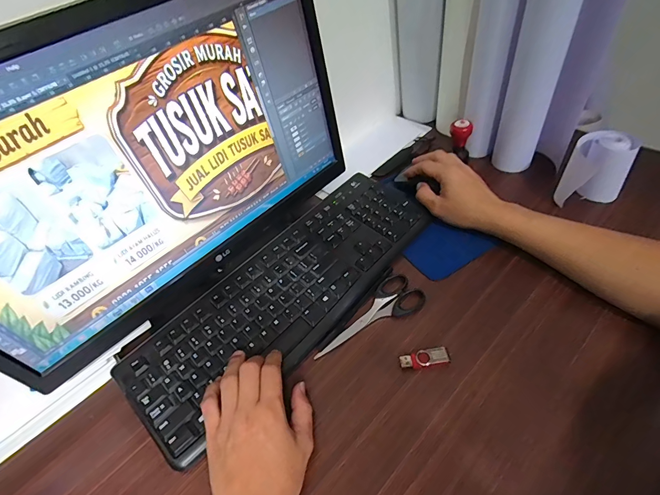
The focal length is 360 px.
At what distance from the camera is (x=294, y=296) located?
45.0cm

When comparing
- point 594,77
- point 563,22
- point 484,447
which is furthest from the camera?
point 594,77

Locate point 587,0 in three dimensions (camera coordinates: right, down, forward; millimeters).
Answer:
(276, -265, 381)

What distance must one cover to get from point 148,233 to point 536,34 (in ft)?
1.71

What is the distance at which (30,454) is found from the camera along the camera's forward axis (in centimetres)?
40.0

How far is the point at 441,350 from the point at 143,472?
34.4 centimetres

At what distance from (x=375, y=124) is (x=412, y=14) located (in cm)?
20.3

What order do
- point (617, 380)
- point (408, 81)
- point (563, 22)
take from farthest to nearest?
point (408, 81) → point (563, 22) → point (617, 380)

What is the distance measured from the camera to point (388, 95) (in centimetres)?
71.2

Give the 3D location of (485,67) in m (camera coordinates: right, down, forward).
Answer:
(0.222, -0.256, 0.506)

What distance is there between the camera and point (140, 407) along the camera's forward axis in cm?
38.2

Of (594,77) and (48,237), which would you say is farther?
(594,77)

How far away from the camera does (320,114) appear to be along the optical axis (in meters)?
0.45

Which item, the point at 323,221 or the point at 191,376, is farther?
the point at 323,221

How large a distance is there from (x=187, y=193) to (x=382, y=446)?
0.32 metres

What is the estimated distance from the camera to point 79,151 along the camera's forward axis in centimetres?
28.9

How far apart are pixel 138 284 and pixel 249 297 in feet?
0.42

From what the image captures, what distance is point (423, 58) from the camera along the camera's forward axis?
63.4 cm

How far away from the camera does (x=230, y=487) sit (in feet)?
0.98

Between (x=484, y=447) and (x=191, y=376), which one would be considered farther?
(x=191, y=376)

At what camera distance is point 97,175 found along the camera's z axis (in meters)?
0.30

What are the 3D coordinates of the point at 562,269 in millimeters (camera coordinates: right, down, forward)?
(283, 27, 432)

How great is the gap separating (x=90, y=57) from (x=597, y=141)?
0.57m
